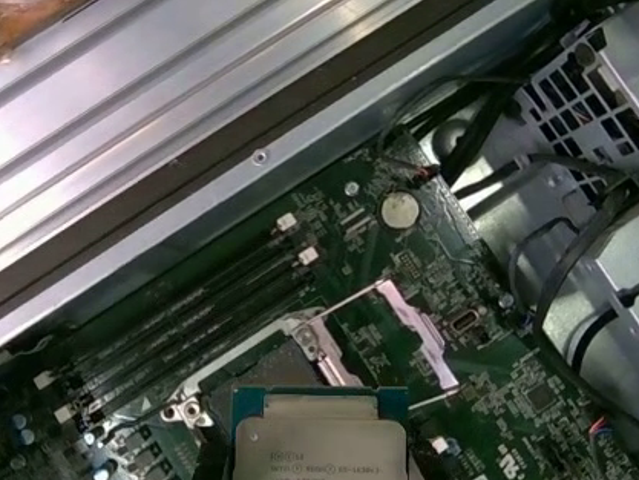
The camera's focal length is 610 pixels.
For the spot at (558, 74) and the spot at (111, 111), whose distance to the camera is larger? Reply in plain English.
Looks like the spot at (111, 111).

Need depth of the spot at (460, 468) from the camera. (in cm) Reply in plain English.
Approximately 32.3 cm.

is the spot at (595, 414) nearer to camera compared to the spot at (279, 471)
Yes or no?
No

how far away is the spot at (549, 373) from the camera in this shot
(in cm) Reply in plain English.
Estimated at 32.8 cm.

Checking: how far is the spot at (279, 471) from the spot at (111, 111)? (in cm) Reply in plain English.
That's roughly 26.4 cm.

what is distance of the spot at (8, 36) to the camera
(in cm) Reply in plain English.
Roughly 33.3 cm.

